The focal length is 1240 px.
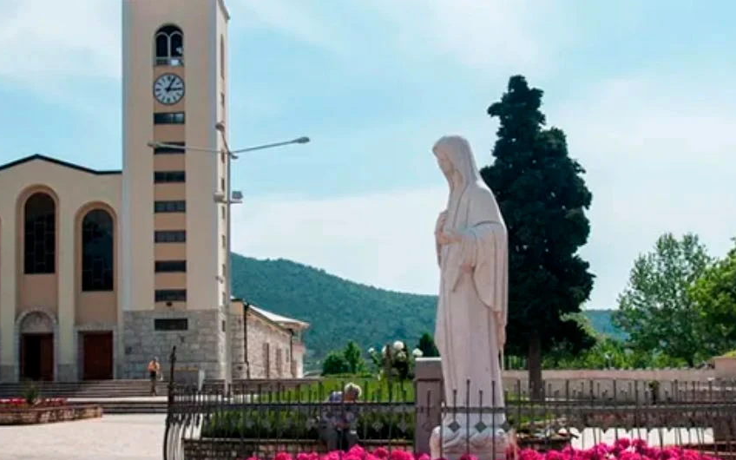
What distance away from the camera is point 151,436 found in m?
27.8

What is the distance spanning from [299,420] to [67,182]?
43.6m

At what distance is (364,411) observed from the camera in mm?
14150

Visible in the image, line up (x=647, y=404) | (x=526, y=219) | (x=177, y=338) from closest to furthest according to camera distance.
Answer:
(x=647, y=404) < (x=526, y=219) < (x=177, y=338)

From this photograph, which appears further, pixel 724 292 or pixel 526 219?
pixel 724 292

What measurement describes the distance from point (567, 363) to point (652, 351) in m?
15.0

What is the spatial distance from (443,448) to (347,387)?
23.2 feet

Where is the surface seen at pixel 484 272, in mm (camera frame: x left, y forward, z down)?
(-928, 9898, 342)

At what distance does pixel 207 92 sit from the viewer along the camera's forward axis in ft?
171

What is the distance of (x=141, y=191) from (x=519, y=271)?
20796mm

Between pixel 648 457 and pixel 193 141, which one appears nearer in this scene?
pixel 648 457

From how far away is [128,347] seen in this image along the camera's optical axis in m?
51.4

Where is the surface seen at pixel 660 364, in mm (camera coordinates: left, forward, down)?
(-16727, 71212, 7709)

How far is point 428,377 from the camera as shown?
37.3 ft

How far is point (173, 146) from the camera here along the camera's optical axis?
43085 millimetres

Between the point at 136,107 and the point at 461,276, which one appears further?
the point at 136,107

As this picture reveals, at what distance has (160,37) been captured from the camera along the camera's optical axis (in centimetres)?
5291

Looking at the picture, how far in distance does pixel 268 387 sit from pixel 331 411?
3337 mm

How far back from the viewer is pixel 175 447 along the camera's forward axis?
9963mm

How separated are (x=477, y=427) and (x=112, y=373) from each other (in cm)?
4445

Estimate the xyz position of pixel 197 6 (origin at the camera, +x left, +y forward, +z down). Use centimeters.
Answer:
(729, 5296, -956)

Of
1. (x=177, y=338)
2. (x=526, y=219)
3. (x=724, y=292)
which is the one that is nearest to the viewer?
(x=526, y=219)

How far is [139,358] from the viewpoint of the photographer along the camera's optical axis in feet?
168
